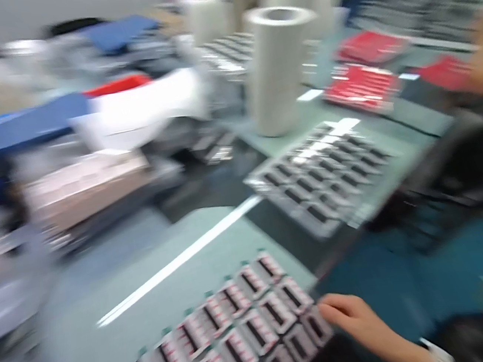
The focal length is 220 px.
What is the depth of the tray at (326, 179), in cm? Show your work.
Endpoints: (352, 129), (286, 215)
Real size ≈ 26.0 cm
Size in pixels = √((352 − 286)² + (215 − 129)²) = 108 px
Depth = focal length × real size ÷ size in pixels = 220 × 26.0 ÷ 108 = 53.0 cm
